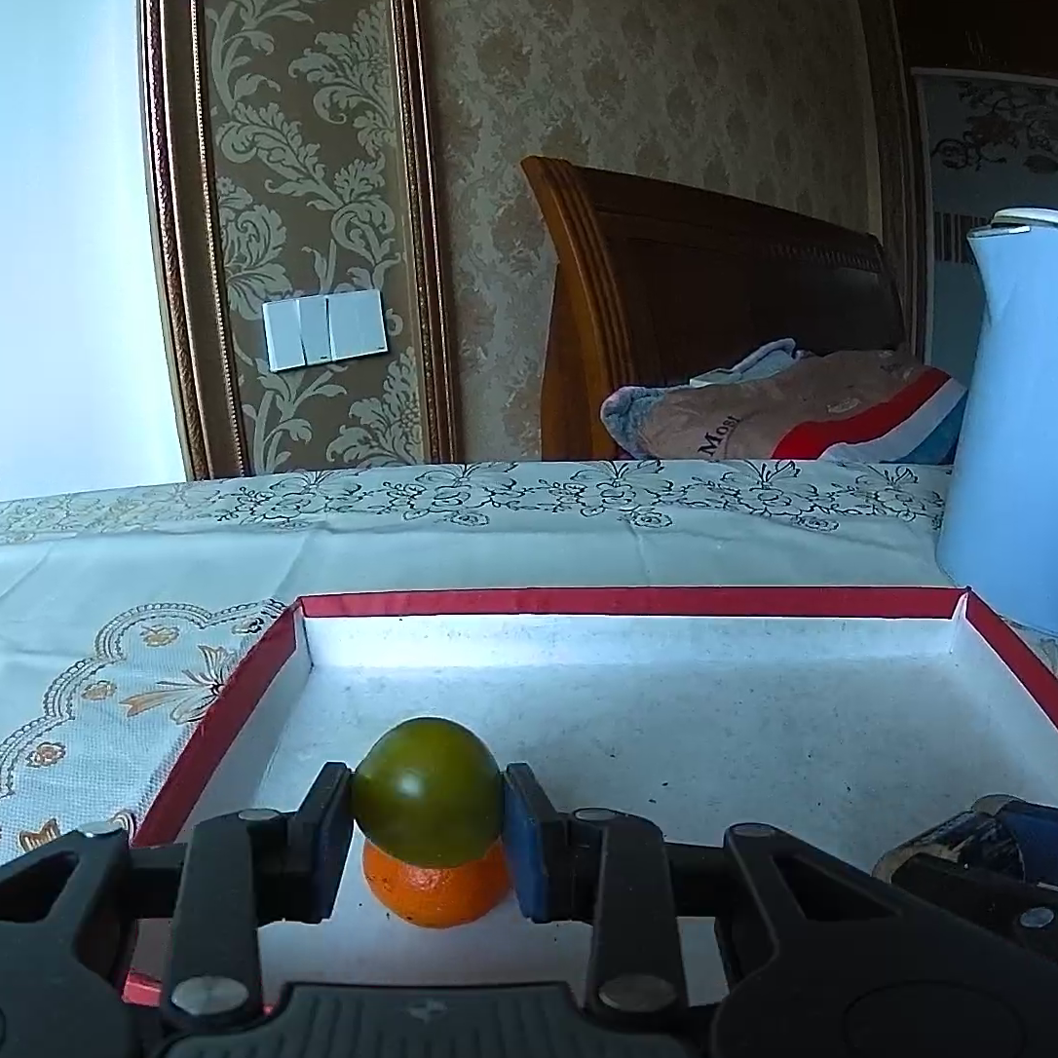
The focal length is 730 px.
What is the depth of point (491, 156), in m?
1.03
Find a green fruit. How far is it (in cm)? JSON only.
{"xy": [425, 790], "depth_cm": 14.0}
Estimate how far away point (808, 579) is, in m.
0.38
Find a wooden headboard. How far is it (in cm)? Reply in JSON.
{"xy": [674, 280], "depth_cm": 123.0}
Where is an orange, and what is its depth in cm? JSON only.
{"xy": [425, 895], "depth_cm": 18.3}
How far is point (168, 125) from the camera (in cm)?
67.9
